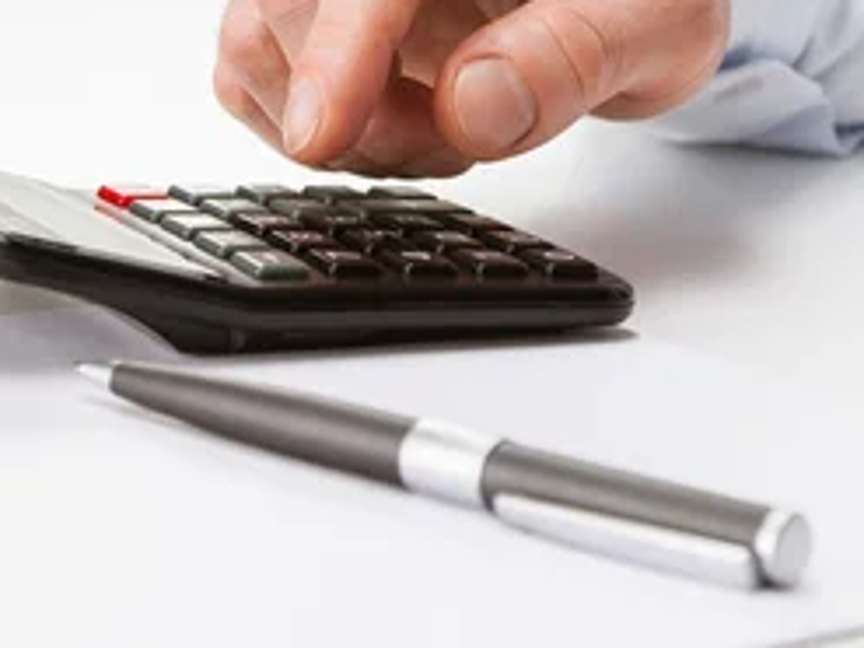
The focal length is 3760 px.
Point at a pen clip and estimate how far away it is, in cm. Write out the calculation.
Pixel: (634, 541)
Edge pixels: (494, 506), (760, 572)
Size in the image = √((760 - 494)² + (572 - 506)²) = 274 px
Real size ≈ 4.2 cm
Depth = focal length × real size / size in the image = 3760 × 4.2 / 274 = 57.6 cm
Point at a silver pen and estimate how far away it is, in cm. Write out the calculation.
Pixel: (487, 478)
Edge pixels: (82, 366), (802, 562)
Size in the image = √((802 - 82)² + (562 - 366)²) = 746 px
Real size ≈ 11.8 cm
Depth = focal length × real size / size in the image = 3760 × 11.8 / 746 = 59.5 cm
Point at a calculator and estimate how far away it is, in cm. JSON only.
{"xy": [246, 253], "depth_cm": 69.7}
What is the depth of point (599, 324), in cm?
71.7
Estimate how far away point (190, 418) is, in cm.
63.9
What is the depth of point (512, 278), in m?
0.708
